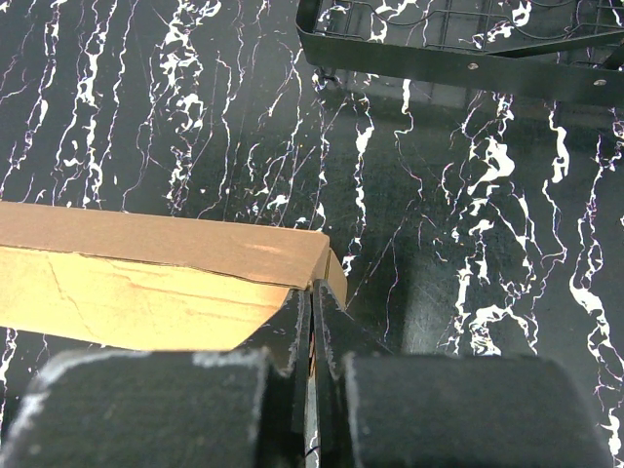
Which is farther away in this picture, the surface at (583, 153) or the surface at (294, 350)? The surface at (583, 153)
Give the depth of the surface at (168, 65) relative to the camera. 41.8 centimetres
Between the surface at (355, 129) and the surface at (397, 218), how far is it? 9.8 centimetres
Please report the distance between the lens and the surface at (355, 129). 37.4 centimetres
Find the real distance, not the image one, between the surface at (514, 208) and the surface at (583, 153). 7.9 centimetres
